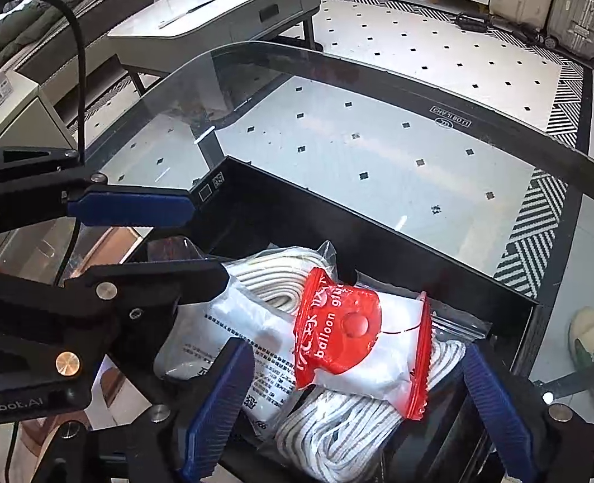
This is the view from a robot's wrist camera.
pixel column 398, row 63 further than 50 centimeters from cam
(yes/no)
Yes.
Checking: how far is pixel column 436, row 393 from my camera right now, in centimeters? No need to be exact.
16 centimeters.
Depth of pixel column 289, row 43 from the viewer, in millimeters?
1261 millimeters.
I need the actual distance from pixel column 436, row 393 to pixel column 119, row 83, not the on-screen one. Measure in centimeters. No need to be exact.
185 centimeters.
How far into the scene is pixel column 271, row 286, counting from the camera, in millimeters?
176 millimeters.
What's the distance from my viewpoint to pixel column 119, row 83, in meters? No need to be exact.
1.44 meters.
